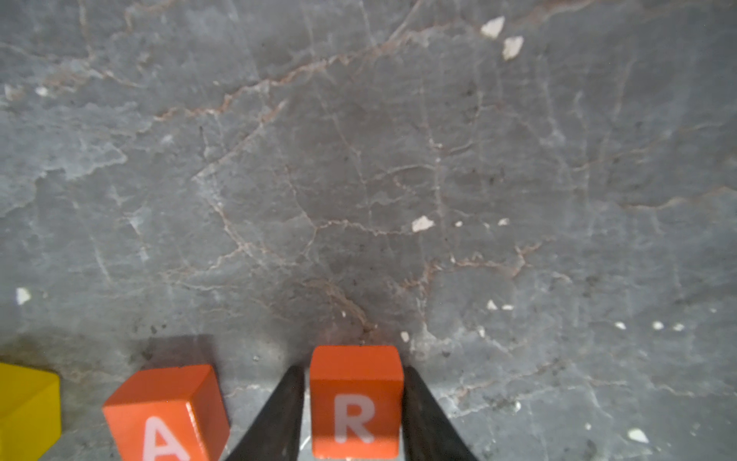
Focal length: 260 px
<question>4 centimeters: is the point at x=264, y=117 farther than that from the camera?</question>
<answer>yes</answer>
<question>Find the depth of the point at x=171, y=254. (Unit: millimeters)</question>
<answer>84</answer>
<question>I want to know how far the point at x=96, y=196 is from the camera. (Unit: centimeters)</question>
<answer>7.9</answer>
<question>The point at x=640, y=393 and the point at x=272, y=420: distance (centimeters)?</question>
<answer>13.4</answer>
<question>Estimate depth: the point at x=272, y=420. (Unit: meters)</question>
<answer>0.068</answer>
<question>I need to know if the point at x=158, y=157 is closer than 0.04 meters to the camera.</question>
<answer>no</answer>
